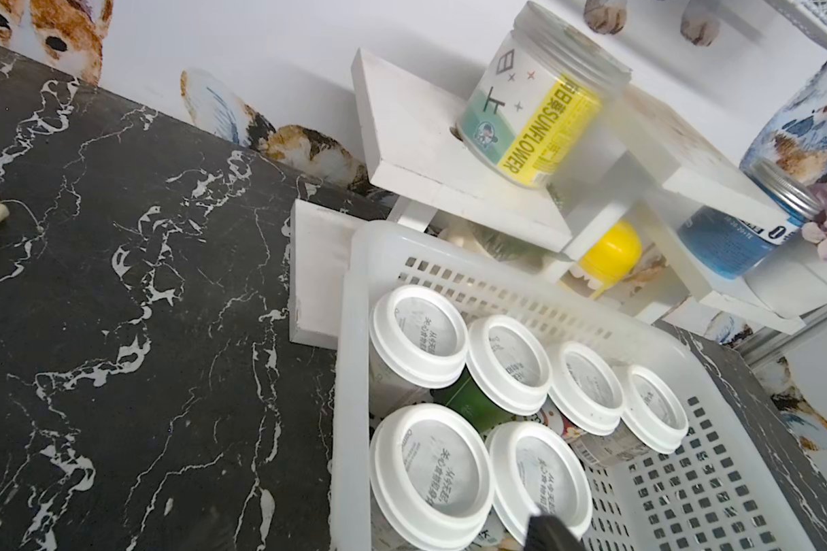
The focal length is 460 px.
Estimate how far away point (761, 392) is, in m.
0.699
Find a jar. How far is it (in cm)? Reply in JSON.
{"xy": [549, 79], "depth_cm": 28.2}
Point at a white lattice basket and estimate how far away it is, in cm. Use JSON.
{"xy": [698, 539], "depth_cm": 35.8}
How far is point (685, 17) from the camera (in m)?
0.440
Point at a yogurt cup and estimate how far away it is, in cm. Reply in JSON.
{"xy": [430, 471], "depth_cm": 23.9}
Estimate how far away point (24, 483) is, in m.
0.226
